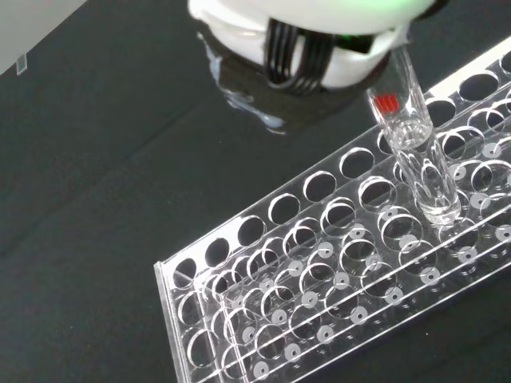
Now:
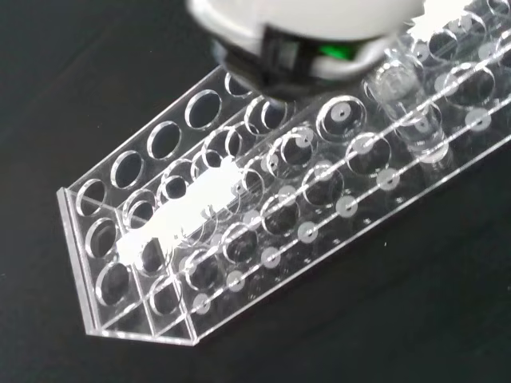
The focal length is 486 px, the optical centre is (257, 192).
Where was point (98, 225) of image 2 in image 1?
[189, 297]
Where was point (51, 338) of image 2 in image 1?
out of view
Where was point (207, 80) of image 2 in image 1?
[288, 186]
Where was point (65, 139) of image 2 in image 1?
[138, 211]
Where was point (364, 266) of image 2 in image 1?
[408, 350]
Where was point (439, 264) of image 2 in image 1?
[474, 354]
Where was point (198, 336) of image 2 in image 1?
out of view
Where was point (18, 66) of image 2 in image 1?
[97, 142]
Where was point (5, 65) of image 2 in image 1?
[85, 139]
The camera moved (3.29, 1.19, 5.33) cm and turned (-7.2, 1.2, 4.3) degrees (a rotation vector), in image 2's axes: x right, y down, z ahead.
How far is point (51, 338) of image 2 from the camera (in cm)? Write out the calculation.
Same point in image 1: out of view, so can't triangulate
Depth ≈ 32.3 cm
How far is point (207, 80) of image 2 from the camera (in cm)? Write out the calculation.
Same point in image 1: (288, 186)
Lens distortion: small
Corrected for the turn = (288, 186) rotated by (7.2, -1.2, -4.3) degrees = (275, 123)
Shift in x = 275 - 207 = 68 px
Pixels from centre = 275 - 257 = 18 px
Depth = (focal length × move right - pixels from centre × move ahead) / shift = (486 × 3.29 - 18 × 5.33) / 68 = (1598.94 - 95.94) / 68 = 1503 / 68 = 22.1 cm
